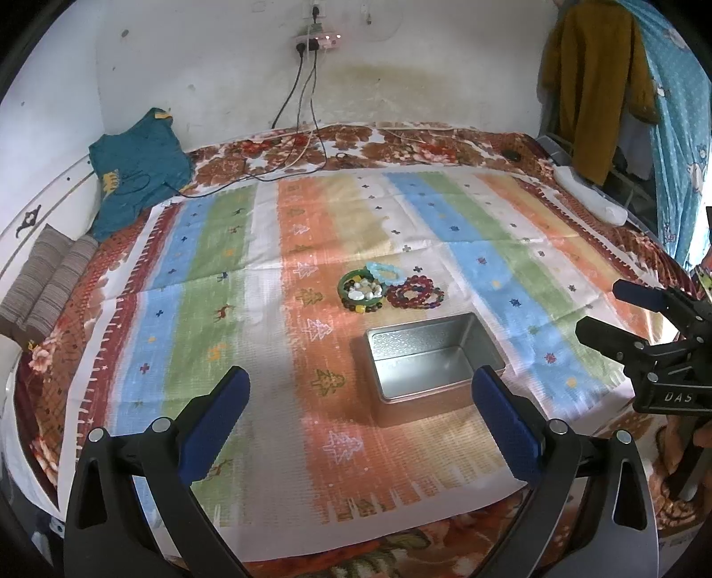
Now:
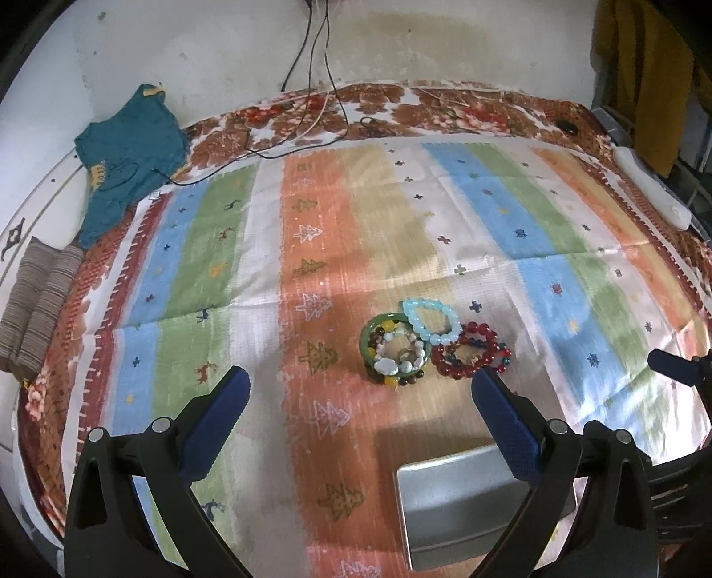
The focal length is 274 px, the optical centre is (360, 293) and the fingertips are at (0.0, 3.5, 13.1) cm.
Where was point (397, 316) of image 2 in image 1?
[363, 273]
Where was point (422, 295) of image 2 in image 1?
[379, 262]
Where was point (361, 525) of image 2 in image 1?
[343, 403]
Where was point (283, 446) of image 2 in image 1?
[285, 346]
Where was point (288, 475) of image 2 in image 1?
[288, 365]
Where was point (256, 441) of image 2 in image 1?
[264, 346]
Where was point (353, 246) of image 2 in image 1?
[331, 237]
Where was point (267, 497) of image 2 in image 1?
[270, 386]
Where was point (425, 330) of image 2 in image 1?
[382, 277]
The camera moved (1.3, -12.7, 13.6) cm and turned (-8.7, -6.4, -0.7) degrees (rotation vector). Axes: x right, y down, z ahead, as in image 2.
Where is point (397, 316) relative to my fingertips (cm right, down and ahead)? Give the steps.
Same point in image 1: (363, 273)
Lens distortion: small
Corrected for the turn = (363, 273) rotated by (8.7, 6.4, 0.7) degrees = (395, 230)
Disparity in y = 230 - 316 = -86 px
Pixels from centre = 230 - 293 = -63 px
Depth = (focal length · move down - pixels from centre · move ahead) / disparity = (274 · (-12.7) - (-63) · 13.6) / (-86) = (-3479.8 - (-856.8)) / (-86) = -2623 / (-86) = 30.5 cm
Right of the camera = (x - centre x) · depth / focal length = (397 - 360) · 30.5 / 274 = 4.1 cm
Down from the camera = (y - centre y) · depth / focal length = (316 - 293) · 30.5 / 274 = 2.6 cm
Offset = (right, down, depth) - fingertips = (4.1, 2.6, 30.5) - (0.0, 3.5, 13.1) = (4.1, -0.9, 17.4) cm
Between the fingers? no
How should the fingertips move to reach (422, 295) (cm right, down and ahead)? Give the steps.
Same point in image 1: (379, 262)
Lens distortion: small
Corrected for the turn = (379, 262) rotated by (8.7, 6.4, 0.7) degrees = (412, 218)
Disparity in y = 218 - 295 = -77 px
Pixels from centre = 218 - 293 = -75 px
Depth = (focal length · move down - pixels from centre · move ahead) / disparity = (274 · (-12.7) - (-75) · 13.6) / (-77) = (-3479.8 - (-1020)) / (-77) = -2459.8 / (-77) = 31.9 cm
Right of the camera = (x - centre x) · depth / focal length = (422 - 360) · 31.9 / 274 = 7.2 cm
Down from the camera = (y - centre y) · depth / focal length = (295 - 293) · 31.9 / 274 = 0.2 cm
Offset = (right, down, depth) - fingertips = (7.2, 0.2, 31.9) - (0.0, 3.5, 13.1) = (7.2, -3.3, 18.8) cm
Between the fingers? no
